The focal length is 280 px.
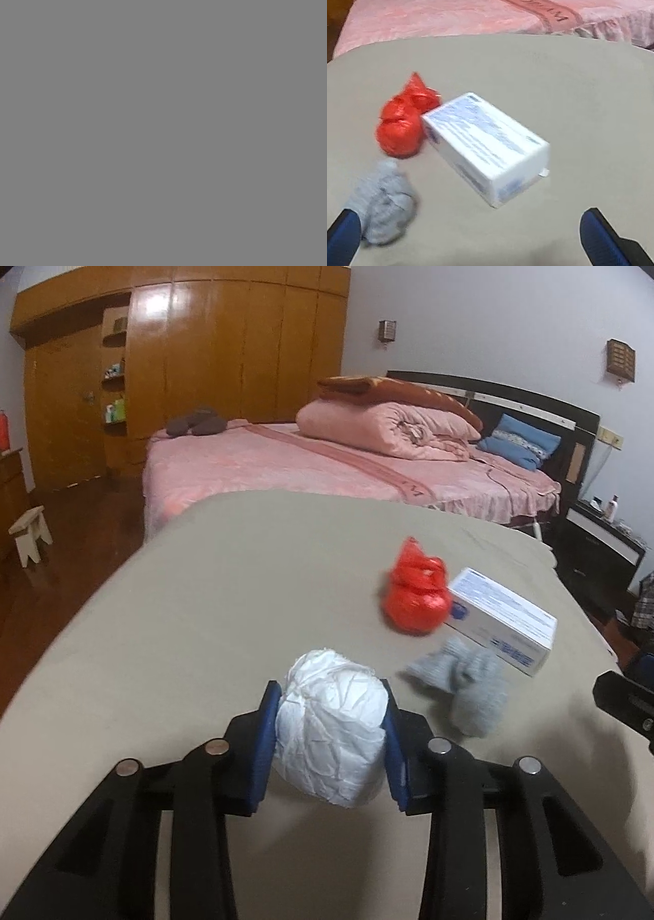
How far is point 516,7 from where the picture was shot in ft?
2.697

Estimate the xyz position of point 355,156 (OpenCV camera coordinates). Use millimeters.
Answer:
(-136, 24, 263)

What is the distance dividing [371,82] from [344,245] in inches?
13.44

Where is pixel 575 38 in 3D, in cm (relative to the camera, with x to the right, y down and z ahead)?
(13.6, -14.9, 41.8)

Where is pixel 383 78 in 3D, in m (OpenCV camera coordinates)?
(-0.155, -0.080, 0.385)

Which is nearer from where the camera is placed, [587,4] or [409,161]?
[409,161]

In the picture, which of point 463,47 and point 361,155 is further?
point 463,47

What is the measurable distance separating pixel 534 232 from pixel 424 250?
78 millimetres

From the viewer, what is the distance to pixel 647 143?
0.794ft

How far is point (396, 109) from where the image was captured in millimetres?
245

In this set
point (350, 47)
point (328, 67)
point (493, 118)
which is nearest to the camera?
point (493, 118)

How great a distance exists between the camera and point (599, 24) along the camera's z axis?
0.795m

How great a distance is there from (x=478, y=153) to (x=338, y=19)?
137.56 inches

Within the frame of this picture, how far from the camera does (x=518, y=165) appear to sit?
198 millimetres

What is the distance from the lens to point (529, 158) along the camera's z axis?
20.2cm

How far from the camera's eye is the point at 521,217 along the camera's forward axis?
0.645ft

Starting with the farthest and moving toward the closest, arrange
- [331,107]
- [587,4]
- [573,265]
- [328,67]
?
[587,4], [328,67], [331,107], [573,265]

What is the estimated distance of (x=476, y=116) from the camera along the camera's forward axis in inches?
9.50

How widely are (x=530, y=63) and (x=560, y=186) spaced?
206mm

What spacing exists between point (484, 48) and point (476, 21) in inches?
14.75

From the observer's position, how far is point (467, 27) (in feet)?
2.327

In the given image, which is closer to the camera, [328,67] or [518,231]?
[518,231]

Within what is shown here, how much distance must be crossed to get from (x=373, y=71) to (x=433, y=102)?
210mm
